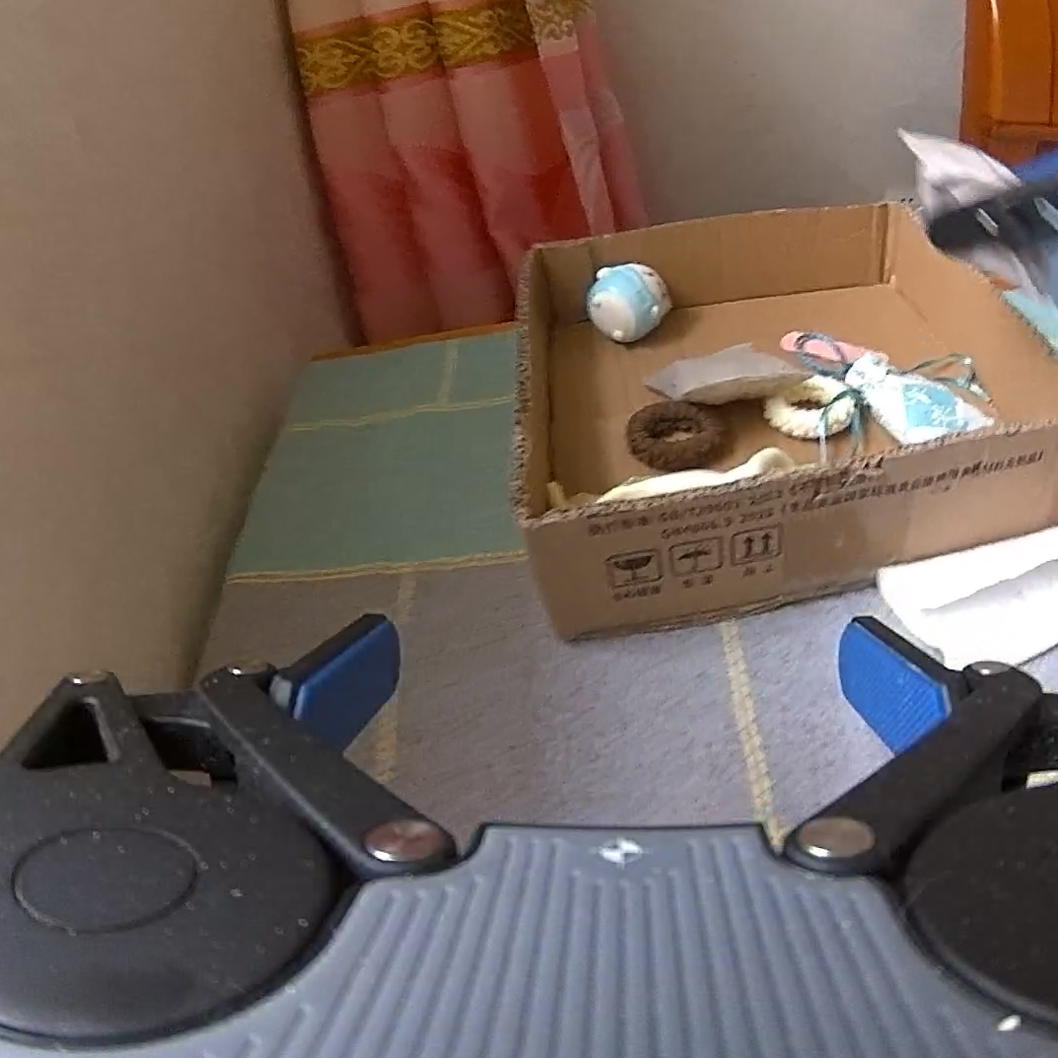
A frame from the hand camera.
> Would the grey pouch have to shift left in the image to move horizontally toward the blue patterned sachet at 915,405?
No.
> Asked to hand over the left-hand one of the two as seen in the picture, which would you give, the grey pouch or the blue patterned sachet at 915,405?
The grey pouch.
